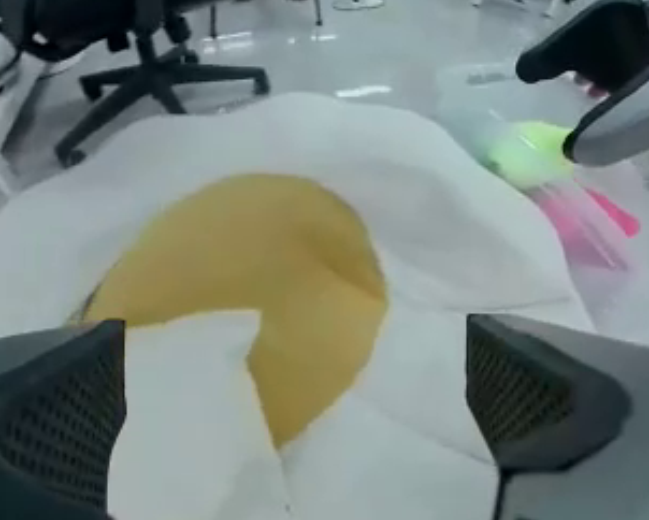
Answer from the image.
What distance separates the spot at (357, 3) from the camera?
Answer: About 154.2 cm
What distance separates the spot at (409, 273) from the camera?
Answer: About 46.8 cm
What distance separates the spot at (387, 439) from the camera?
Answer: About 37.4 cm
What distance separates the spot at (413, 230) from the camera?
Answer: About 47.3 cm
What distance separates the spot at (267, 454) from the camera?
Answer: About 31.0 cm
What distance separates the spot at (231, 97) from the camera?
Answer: About 92.7 cm
